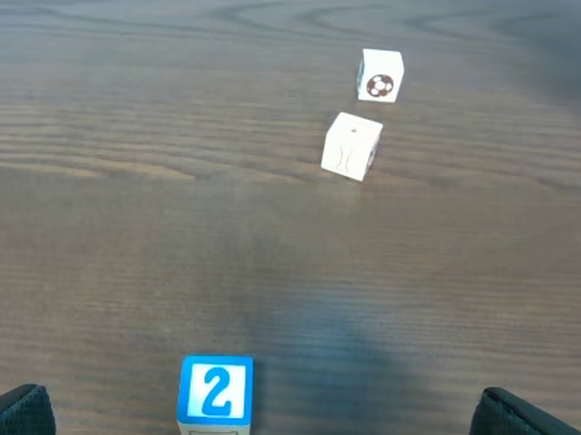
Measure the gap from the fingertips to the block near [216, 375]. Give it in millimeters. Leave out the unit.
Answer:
98
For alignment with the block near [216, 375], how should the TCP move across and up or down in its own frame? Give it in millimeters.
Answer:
left: 17; down: 59
